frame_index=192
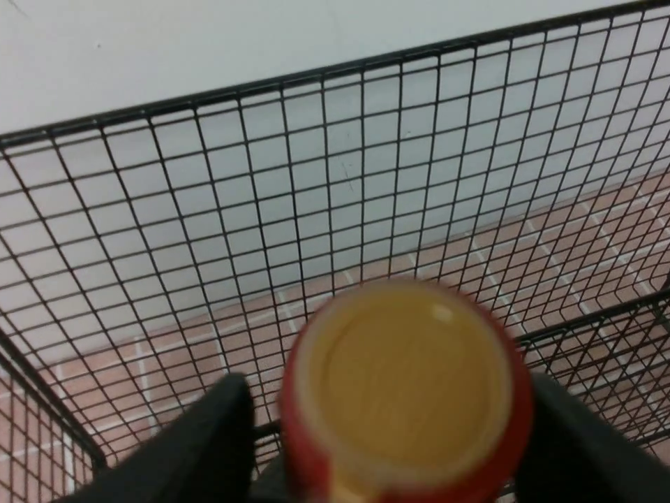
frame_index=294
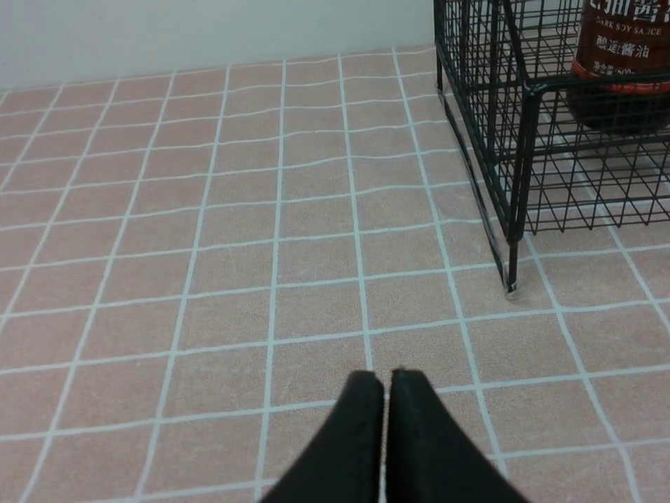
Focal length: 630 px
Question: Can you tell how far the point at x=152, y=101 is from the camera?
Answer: 22.5 in

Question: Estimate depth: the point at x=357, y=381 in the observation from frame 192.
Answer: 2.9 in

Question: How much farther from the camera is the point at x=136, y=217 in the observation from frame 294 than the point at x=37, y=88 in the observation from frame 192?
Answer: 7.1 in

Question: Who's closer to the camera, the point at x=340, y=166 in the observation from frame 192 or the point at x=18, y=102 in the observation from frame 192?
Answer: The point at x=18, y=102 in the observation from frame 192

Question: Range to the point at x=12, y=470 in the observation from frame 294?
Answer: 12.0 in

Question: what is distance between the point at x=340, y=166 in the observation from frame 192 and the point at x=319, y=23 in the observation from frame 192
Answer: 4.8 in

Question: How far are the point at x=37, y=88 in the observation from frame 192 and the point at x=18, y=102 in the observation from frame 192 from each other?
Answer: 0.4 in

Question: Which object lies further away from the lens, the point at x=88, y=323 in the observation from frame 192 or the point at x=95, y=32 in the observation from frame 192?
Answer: The point at x=88, y=323 in the observation from frame 192

